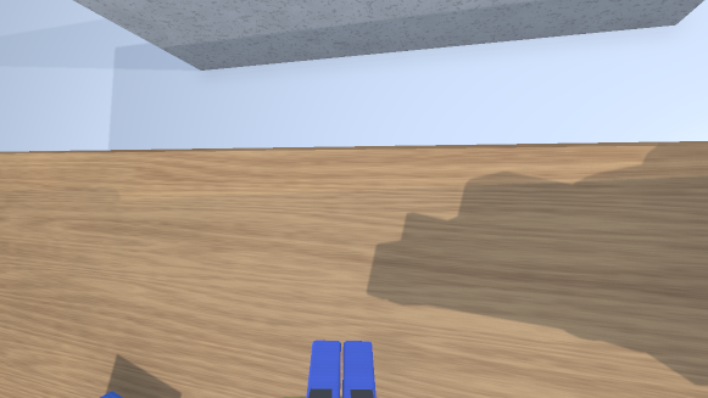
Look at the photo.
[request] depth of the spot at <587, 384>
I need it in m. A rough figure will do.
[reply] 0.15
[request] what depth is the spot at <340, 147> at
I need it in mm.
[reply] 183
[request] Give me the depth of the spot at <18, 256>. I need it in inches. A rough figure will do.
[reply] 10
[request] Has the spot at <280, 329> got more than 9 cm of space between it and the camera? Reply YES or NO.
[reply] YES
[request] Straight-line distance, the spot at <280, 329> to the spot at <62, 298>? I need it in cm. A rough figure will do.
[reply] 16
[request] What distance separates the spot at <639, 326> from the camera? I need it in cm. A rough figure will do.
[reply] 14
